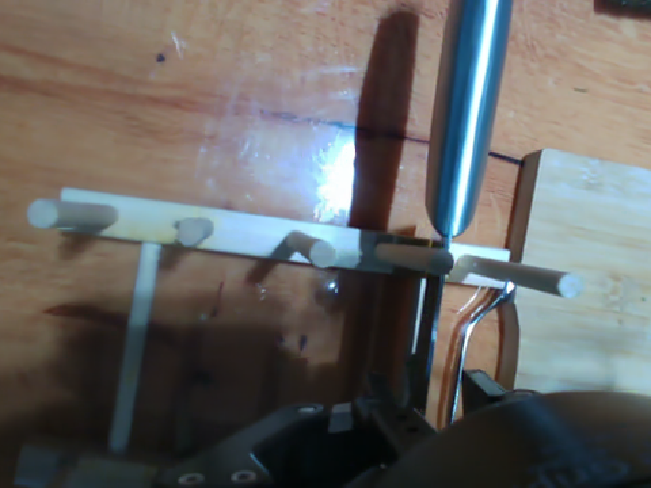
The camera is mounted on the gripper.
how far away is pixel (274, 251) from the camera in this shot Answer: 28.6 cm.
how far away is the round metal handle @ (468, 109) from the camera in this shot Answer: 21.3 cm.
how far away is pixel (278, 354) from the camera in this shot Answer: 30.4 cm.
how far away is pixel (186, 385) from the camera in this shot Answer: 29.9 cm.
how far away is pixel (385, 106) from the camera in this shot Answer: 31.0 cm.
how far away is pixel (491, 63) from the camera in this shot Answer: 21.3 cm.
